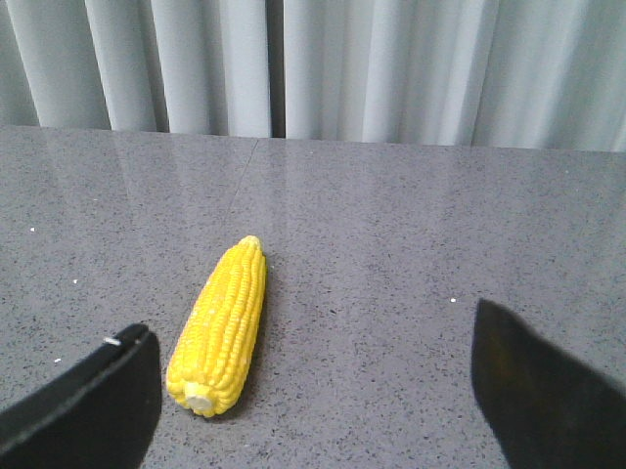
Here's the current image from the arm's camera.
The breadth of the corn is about 5 centimeters.
